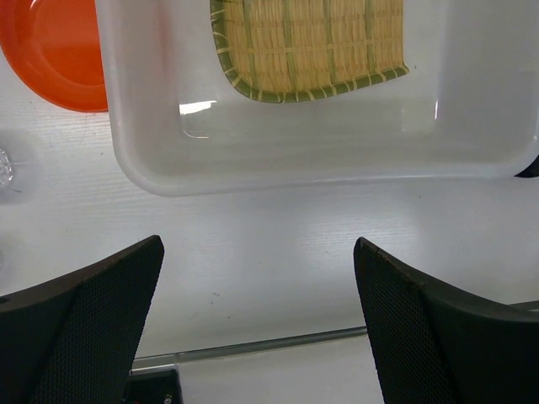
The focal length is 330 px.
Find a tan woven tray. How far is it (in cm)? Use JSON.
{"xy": [312, 42], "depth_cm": 36.6}
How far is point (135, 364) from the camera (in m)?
0.452
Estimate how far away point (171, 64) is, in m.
0.362
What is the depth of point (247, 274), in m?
0.443
